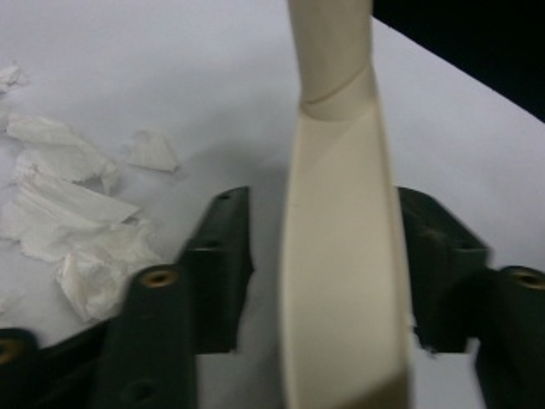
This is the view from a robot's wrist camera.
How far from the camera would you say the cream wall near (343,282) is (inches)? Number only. 3.0
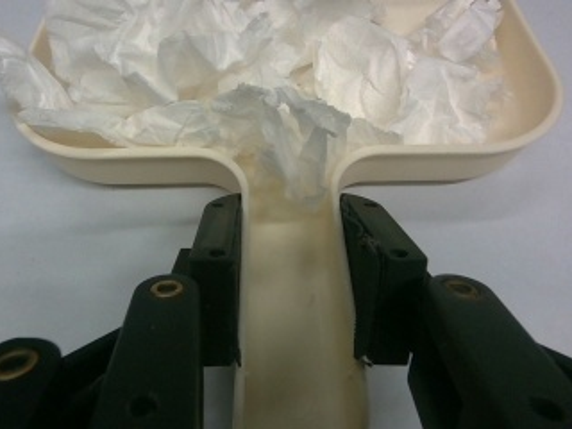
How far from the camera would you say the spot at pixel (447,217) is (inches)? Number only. 4.7
